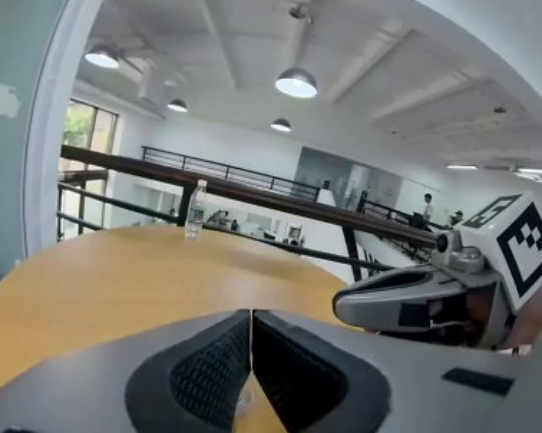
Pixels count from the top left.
Query: Camera distance of the point at 284,294?
Result: Roughly 1.7 feet.
Query: hey which is further back, the point at 235,194 or the point at 317,124
Result: The point at 317,124.
Query: Is the point at 258,128 further back in the scene than the point at 69,116? Reply YES or NO.
Result: YES.
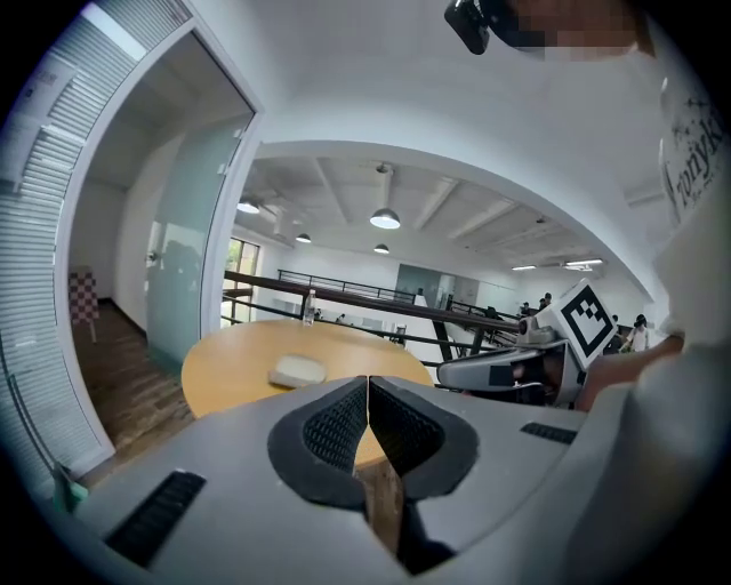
Query: Camera distance of the point at 425,232?
Result: Roughly 14.9 feet.
Query: hey which is further back, the point at 240,376 or the point at 287,206
Result: The point at 287,206.
Query: Is the point at 401,199 further back in the scene than the point at 450,305? Reply YES or NO.
Result: NO.
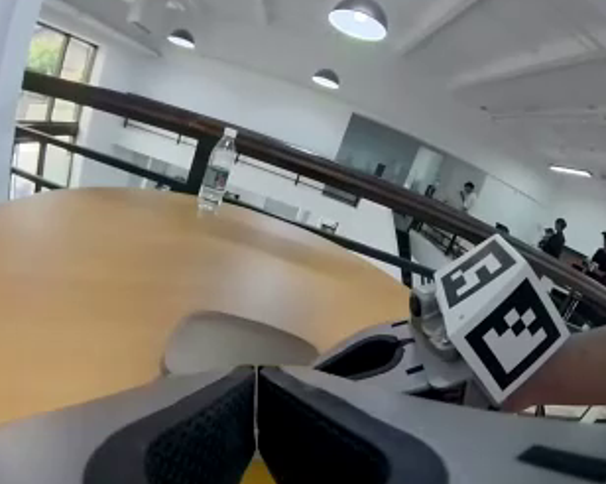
Query: Camera distance of the point at 95,40?
Result: Roughly 8.7 feet.
Query: hey which is further back, the point at 490,115 or the point at 229,38
Result: The point at 490,115.
Query: Is the point at 140,4 further back in the scene than the point at 396,199? Reply YES or NO.
Result: YES.
